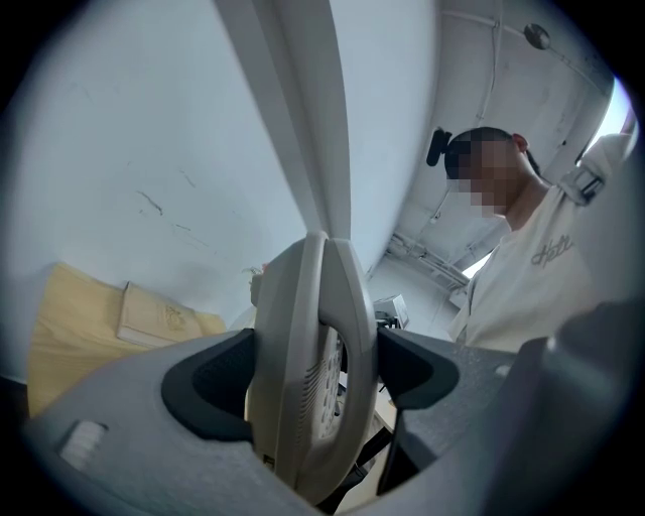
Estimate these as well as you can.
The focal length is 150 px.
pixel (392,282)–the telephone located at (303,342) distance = 137.4 inches
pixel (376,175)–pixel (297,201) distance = 16.5 inches
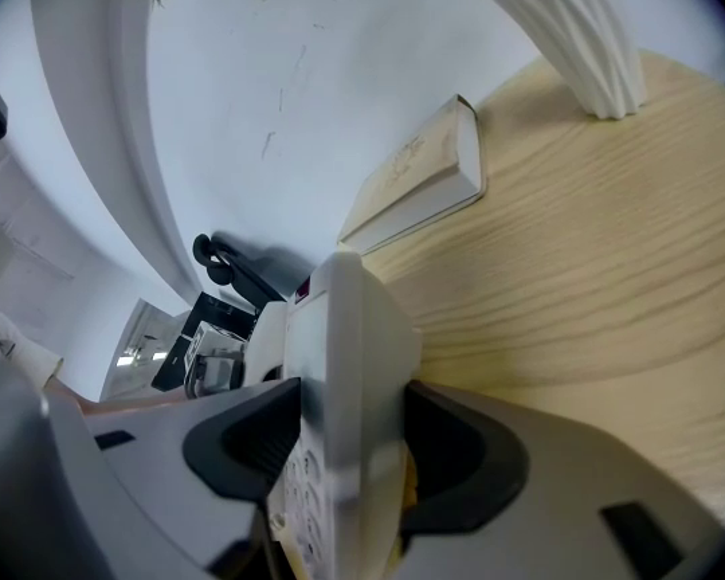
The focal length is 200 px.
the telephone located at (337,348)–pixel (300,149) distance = 15.9 inches
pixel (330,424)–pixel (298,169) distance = 17.7 inches
